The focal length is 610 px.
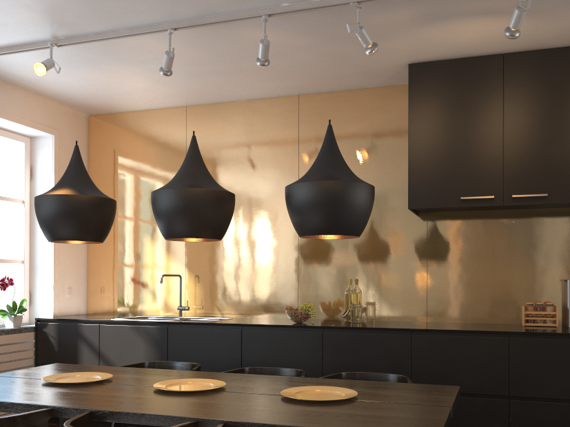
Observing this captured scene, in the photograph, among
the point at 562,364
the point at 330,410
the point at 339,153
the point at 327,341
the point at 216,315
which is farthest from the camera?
the point at 216,315

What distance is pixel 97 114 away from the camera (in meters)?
5.97

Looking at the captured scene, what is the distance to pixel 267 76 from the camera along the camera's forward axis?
483cm

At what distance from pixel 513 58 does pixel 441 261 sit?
5.05 ft

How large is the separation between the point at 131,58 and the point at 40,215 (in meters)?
1.76

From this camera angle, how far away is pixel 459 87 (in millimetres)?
4371

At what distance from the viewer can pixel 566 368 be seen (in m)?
3.72

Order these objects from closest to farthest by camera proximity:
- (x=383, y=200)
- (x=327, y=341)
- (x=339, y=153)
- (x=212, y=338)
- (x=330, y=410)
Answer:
(x=330, y=410), (x=339, y=153), (x=327, y=341), (x=212, y=338), (x=383, y=200)

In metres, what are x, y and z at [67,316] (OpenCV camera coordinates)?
(-1.92, 0.91, 5.35)

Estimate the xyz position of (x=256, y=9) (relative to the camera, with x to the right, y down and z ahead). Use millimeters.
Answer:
(-162, -1179, 3686)

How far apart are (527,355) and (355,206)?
6.39 feet

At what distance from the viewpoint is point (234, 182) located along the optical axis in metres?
5.41

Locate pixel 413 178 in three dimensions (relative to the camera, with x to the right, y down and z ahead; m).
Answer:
(0.92, -0.25, 4.41)

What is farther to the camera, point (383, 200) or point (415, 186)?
point (383, 200)

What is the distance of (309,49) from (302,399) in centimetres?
255

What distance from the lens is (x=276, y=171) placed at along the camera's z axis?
5289mm

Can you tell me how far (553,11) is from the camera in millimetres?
3661

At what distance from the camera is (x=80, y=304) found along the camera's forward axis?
573 centimetres

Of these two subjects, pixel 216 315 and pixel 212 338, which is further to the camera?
pixel 216 315

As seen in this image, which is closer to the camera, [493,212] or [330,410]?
[330,410]

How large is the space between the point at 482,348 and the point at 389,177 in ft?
5.38

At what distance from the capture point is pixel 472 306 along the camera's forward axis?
462cm

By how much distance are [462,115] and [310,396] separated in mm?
2490
